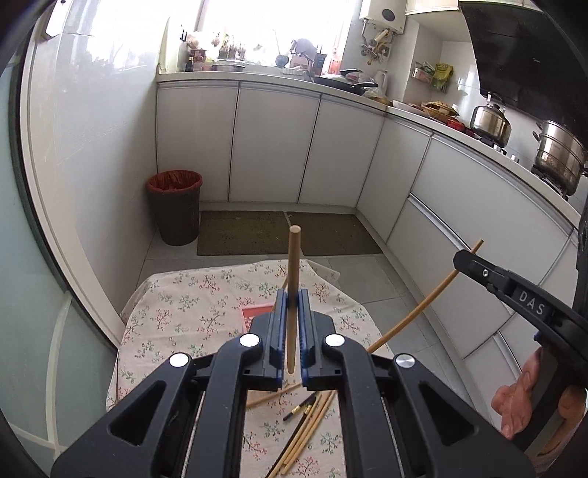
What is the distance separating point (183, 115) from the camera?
85.6 cm

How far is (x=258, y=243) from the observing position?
43.96 inches

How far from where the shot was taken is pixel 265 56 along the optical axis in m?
1.197

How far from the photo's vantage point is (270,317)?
0.100m

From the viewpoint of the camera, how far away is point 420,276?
92.2cm

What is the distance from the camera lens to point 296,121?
1.018 meters

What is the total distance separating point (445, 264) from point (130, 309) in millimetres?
1124

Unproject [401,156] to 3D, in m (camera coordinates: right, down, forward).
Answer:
(0.546, -0.430, 1.007)

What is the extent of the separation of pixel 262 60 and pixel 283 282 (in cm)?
152.9

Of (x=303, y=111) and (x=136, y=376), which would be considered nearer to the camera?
(x=136, y=376)

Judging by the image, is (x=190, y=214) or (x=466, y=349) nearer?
(x=466, y=349)

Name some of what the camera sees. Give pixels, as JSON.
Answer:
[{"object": "pink basket", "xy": [257, 313]}]

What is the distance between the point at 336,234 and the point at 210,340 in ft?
3.323

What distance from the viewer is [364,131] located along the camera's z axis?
1.121 meters

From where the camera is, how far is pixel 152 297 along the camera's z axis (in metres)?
0.461

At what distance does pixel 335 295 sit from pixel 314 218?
0.865 metres

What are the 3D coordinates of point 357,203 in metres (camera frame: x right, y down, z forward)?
(0.419, -0.248, 1.438)
